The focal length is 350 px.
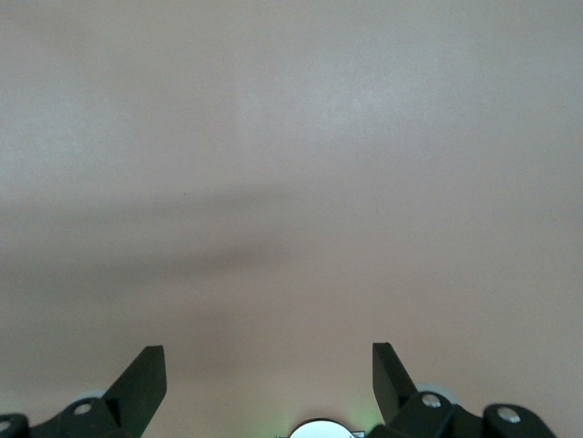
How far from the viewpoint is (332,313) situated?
668 millimetres

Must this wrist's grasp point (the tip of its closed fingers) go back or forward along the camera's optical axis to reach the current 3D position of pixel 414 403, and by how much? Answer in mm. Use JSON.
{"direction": "back", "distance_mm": 60}

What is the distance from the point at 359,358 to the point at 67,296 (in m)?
0.572

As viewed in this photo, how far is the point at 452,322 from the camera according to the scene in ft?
2.199

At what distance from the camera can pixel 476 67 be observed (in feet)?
1.871

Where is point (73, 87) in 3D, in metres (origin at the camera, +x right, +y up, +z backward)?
(-0.366, 0.221, -0.580)

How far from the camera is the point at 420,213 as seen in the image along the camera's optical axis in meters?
0.624

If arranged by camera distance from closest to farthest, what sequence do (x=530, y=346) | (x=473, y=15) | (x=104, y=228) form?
(x=473, y=15) < (x=104, y=228) < (x=530, y=346)

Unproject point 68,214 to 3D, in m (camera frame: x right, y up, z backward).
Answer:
(-0.404, 0.010, -0.628)

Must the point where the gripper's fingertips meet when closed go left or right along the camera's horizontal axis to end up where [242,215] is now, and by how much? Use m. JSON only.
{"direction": "left", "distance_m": 0.080}

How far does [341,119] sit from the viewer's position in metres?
0.590

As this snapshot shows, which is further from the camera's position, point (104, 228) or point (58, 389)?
point (58, 389)

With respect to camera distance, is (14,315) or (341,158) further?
(14,315)

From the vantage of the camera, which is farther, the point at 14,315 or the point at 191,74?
the point at 14,315

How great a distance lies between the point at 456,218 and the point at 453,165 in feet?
0.311

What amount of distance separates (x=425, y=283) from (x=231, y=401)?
45.1 cm

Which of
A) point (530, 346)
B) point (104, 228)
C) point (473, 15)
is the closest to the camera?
point (473, 15)

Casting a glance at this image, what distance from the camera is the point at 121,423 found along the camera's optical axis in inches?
4.47

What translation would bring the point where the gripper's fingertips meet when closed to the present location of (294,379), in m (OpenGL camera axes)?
(0.013, -0.256, -0.536)

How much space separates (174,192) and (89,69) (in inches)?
9.46

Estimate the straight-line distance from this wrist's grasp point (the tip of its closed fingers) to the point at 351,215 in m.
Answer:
0.480

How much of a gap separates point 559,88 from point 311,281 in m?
0.528

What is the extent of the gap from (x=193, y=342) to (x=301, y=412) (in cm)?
26.4

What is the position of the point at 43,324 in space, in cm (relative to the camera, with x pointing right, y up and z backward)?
(-48.5, -20.1, -67.6)

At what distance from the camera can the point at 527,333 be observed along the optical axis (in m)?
0.674

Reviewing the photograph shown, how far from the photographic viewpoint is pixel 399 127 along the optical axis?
0.591 meters

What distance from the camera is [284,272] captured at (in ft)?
2.133
